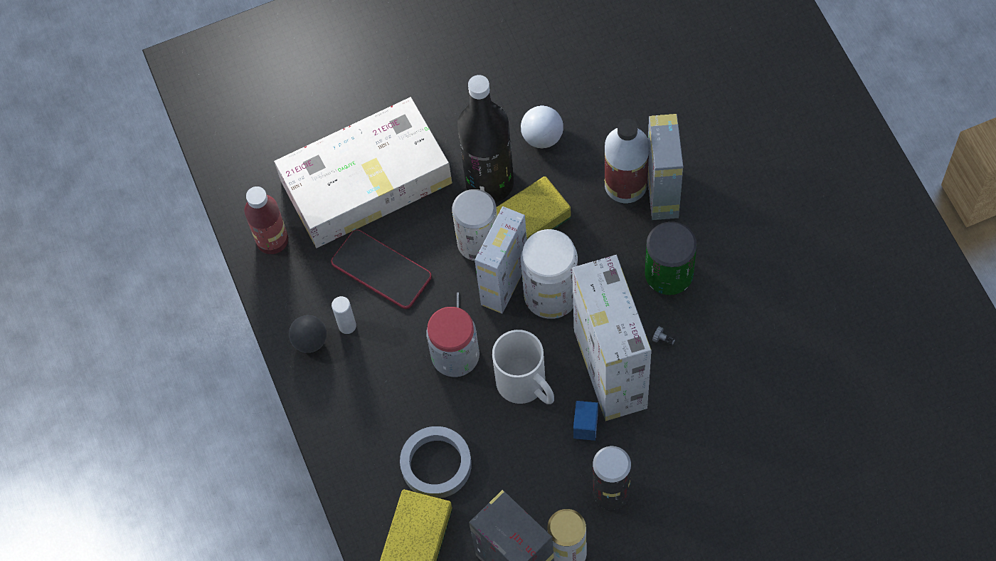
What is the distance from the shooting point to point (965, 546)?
2650mm

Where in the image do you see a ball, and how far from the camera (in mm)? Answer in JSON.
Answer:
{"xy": [307, 334], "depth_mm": 2777}

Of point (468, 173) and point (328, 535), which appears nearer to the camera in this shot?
point (468, 173)

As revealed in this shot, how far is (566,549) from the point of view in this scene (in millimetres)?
2558

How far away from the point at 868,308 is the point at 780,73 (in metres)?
0.426

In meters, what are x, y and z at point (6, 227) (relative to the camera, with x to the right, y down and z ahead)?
(-1.015, -0.110, 3.852)

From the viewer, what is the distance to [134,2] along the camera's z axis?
13.339 feet

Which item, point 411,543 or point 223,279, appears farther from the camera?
point 223,279

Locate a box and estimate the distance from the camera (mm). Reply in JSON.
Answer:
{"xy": [611, 337], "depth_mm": 2562}

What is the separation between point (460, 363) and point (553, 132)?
0.410m

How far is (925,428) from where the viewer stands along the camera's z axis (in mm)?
2726

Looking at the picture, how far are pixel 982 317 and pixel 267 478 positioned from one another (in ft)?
4.785

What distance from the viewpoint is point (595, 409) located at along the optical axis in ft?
8.908

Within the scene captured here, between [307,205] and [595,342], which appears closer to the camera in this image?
[595,342]

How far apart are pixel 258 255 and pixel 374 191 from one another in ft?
0.693

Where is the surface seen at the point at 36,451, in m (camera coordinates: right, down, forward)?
(-0.902, 0.334, 3.643)

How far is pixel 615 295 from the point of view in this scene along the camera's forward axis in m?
2.588

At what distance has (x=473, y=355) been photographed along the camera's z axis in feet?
9.037

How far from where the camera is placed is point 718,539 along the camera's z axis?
267.2 centimetres
